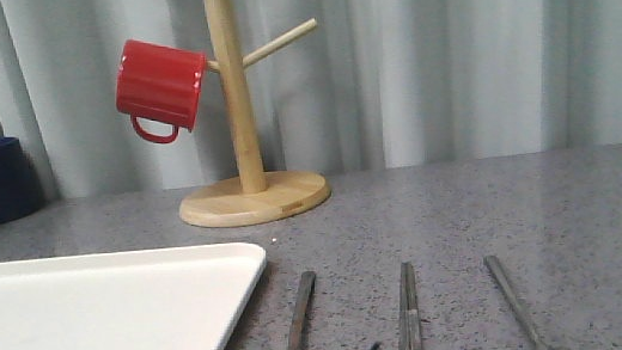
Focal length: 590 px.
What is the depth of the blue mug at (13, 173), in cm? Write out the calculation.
Real size ≈ 8.6 cm
Edge pixels: (13, 137), (13, 219)
Apparent size = 219 - 137 = 82 px
Distance from the camera = focal length × real size / apparent size = 590 × 8.6 / 82 = 61.9 cm
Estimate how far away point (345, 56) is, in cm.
63.8
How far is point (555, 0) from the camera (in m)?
0.600
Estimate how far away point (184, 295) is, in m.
0.404
